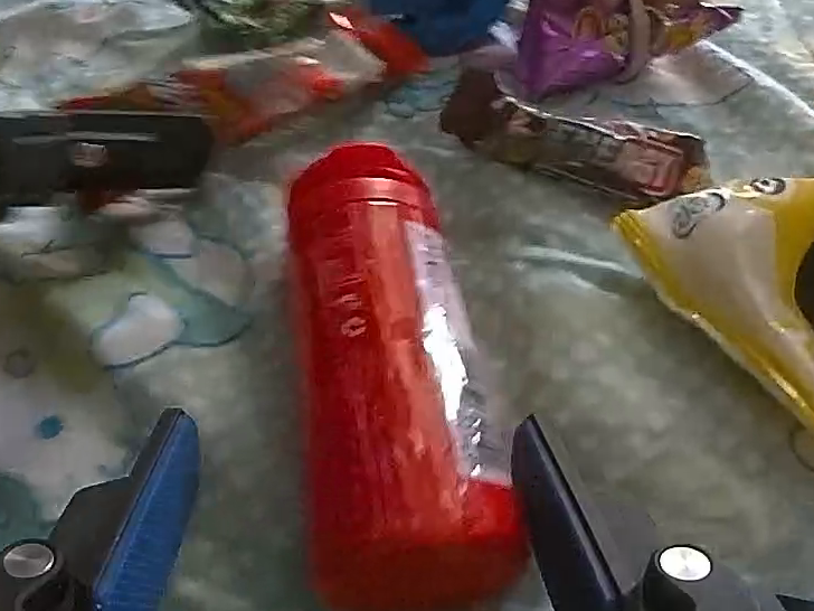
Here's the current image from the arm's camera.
Prompt: Can you confirm whether the red canister seen at column 414, row 520 is wider than 5.6 centimetres? Format: JSON
Response: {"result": false}

Prompt: Looking at the picture, would you say the brown bar wrapper seen at column 631, row 162 is left or right of the red canister seen at column 414, row 520? Format: JSON
Response: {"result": "right"}

Prompt: The red canister seen at column 414, row 520 won't move. To reach it, does the brown bar wrapper seen at column 631, row 162 go up or down in the image? Format: JSON
Response: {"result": "down"}

